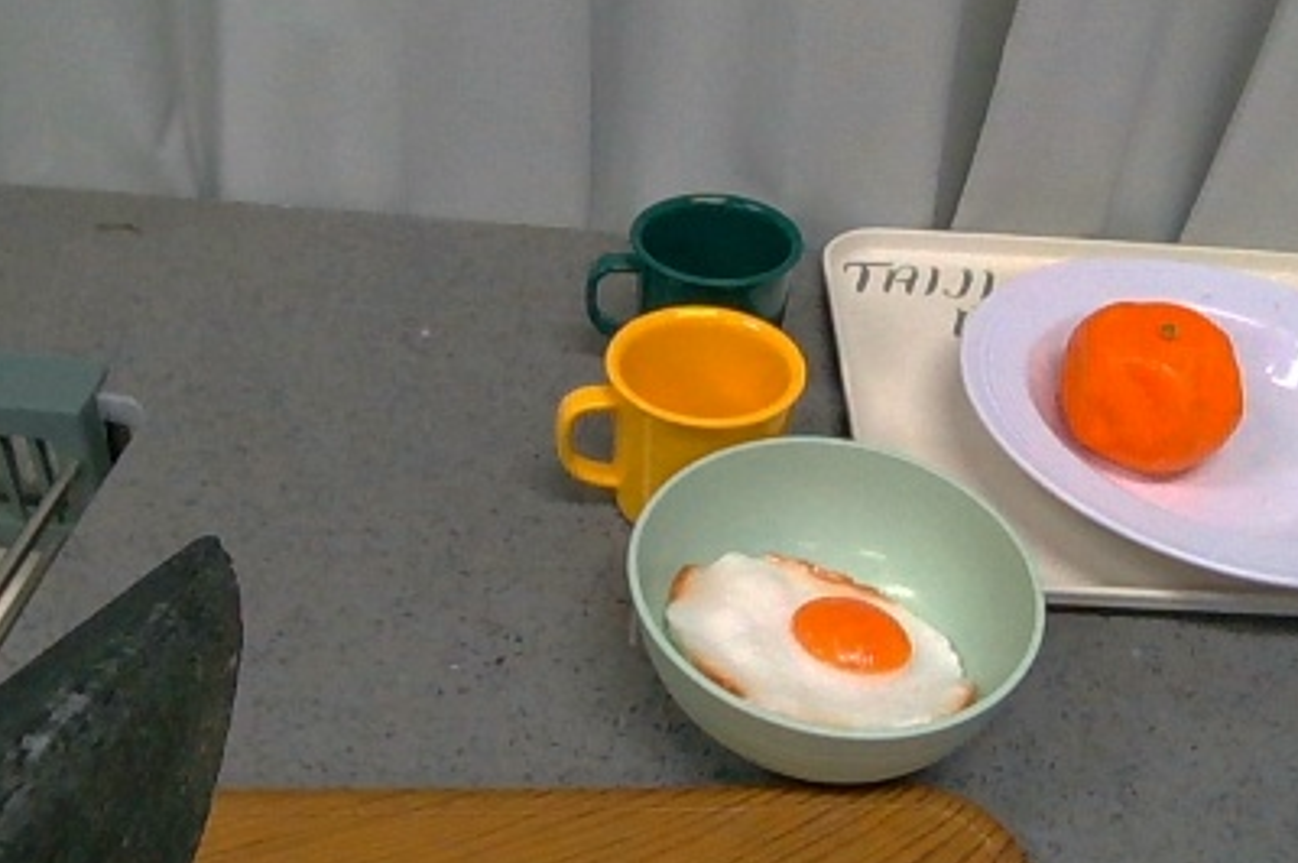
Looking at the picture, what's the actual width of the orange?
(a) 3.8 cm (b) 7.2 cm
Answer: (b) 7.2 cm
